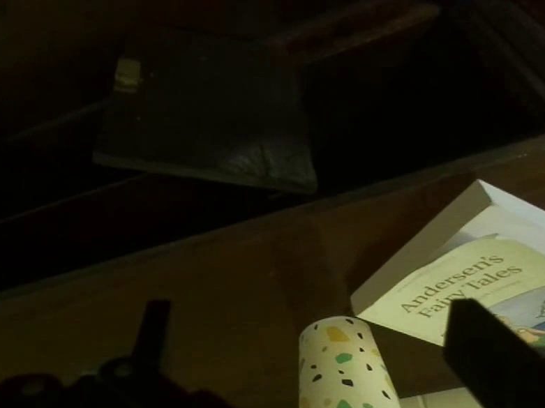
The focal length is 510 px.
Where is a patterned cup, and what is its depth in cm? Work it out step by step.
Position in the image: (349, 377)
Edge pixels: (298, 372), (388, 373)
Span in pixels = sqrt((388 - 298)^2 + (373 - 372)^2) = 90 px
Real span ≈ 6.4 cm
Depth = focal length * real span / span in pixels = 510 * 6.4 / 90 = 36.3 cm
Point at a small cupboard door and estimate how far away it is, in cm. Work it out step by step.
Position in the image: (214, 118)
Edge pixels: (113, 93), (308, 120)
Span in pixels = sqrt((308 - 113)^2 + (120 - 93)^2) = 197 px
Real span ≈ 15.0 cm
Depth = focal length * real span / span in pixels = 510 * 15.0 / 197 = 38.8 cm
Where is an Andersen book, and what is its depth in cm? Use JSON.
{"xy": [522, 266], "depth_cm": 31.7}
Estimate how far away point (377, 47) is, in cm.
50.9
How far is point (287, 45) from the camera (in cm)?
50.6
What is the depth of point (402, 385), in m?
0.49
